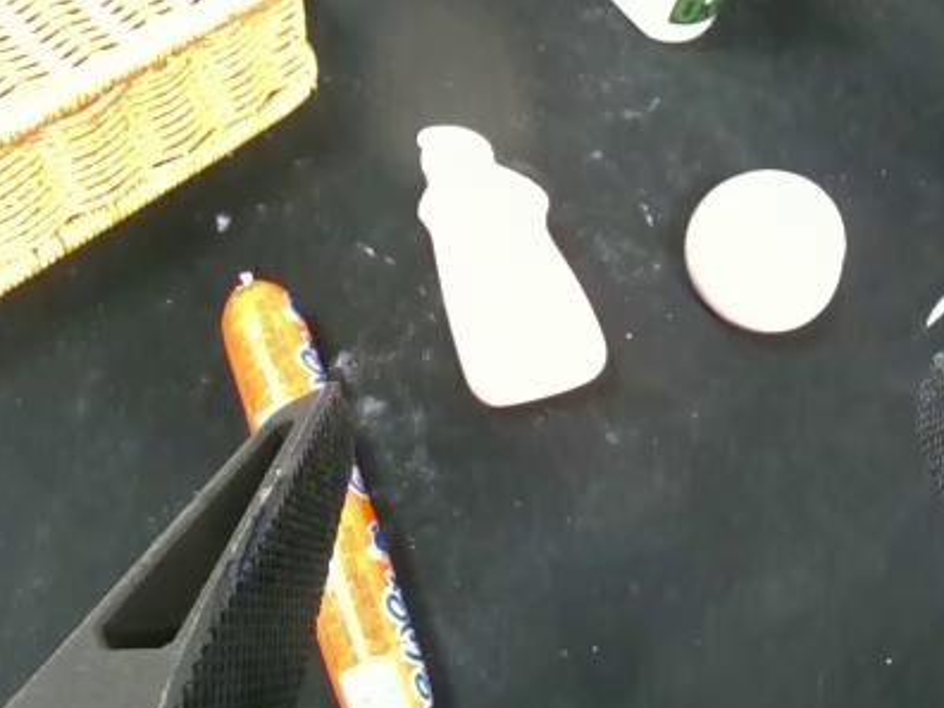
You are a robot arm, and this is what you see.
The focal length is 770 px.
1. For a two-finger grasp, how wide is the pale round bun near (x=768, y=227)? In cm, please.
6.6
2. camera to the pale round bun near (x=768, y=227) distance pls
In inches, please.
12.6
